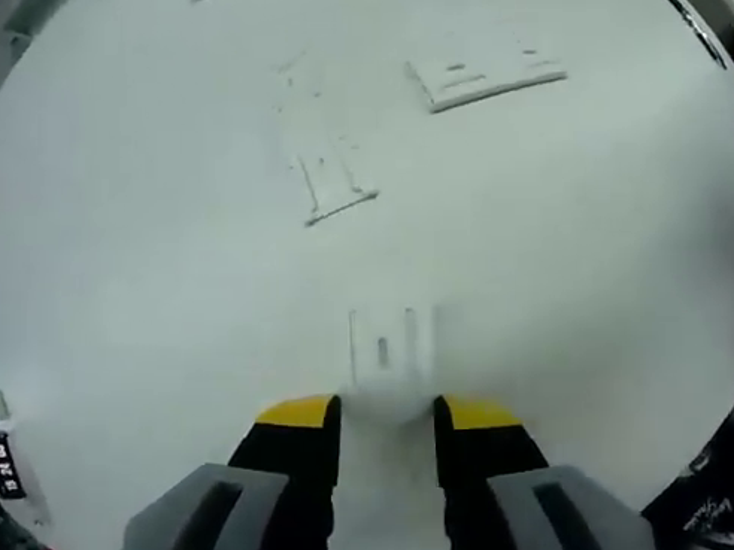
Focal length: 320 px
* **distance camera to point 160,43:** 173 mm
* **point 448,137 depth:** 146 mm
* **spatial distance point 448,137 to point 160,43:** 263 mm
